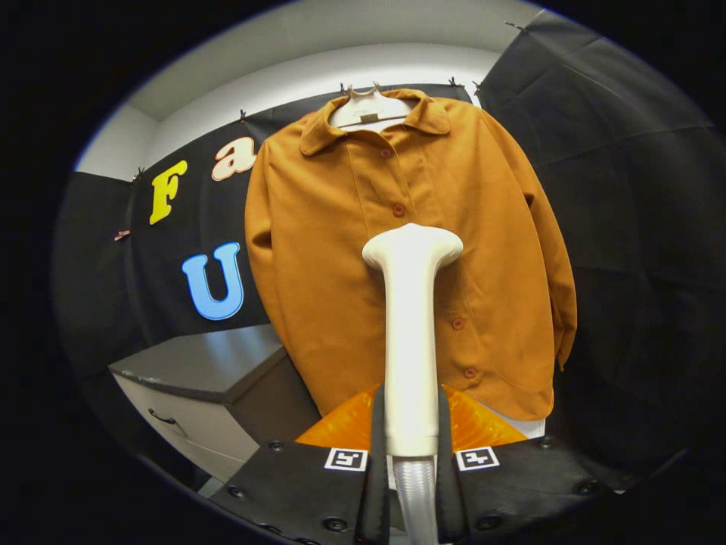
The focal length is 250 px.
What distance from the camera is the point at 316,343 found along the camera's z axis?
29.0 centimetres

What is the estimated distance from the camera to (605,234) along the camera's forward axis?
0.386m

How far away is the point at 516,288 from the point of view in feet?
0.945

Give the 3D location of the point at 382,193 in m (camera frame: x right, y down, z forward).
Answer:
(0.021, -0.115, 0.300)

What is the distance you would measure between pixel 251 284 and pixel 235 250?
6.57 inches

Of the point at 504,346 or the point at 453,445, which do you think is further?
the point at 504,346

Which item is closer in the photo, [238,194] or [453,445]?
[453,445]

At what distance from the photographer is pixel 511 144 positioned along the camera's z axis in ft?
0.942

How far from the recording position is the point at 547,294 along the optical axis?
28.0cm

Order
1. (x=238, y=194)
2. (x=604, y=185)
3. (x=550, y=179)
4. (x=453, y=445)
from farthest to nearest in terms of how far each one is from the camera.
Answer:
(x=238, y=194) → (x=550, y=179) → (x=604, y=185) → (x=453, y=445)

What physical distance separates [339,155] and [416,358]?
12.30 inches

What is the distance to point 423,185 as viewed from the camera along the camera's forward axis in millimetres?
302

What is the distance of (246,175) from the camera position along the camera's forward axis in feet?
2.895

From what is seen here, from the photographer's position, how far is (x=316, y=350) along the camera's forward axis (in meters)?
0.290

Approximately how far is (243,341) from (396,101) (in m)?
0.519

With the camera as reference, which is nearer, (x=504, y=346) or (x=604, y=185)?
(x=504, y=346)

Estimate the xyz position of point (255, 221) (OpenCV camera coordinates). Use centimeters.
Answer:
(-15.8, -8.3, 32.7)

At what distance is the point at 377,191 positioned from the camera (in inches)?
11.86

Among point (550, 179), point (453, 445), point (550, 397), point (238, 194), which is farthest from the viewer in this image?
point (238, 194)

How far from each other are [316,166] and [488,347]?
1.217 feet

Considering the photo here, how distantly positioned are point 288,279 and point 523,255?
312 mm

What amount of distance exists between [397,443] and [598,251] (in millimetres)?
691

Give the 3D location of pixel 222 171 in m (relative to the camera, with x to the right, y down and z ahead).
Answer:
(-0.645, -0.502, 0.876)
